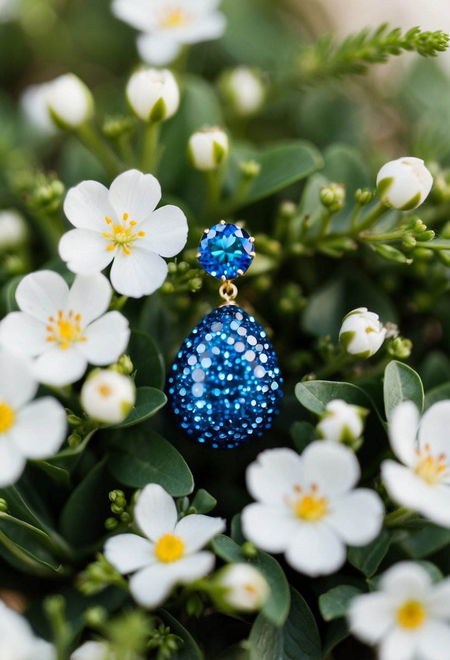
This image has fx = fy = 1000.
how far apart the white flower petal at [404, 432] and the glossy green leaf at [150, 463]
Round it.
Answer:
4 cm
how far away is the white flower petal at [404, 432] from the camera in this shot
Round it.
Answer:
13 cm
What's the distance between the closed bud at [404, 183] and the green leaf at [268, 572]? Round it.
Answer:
6 cm
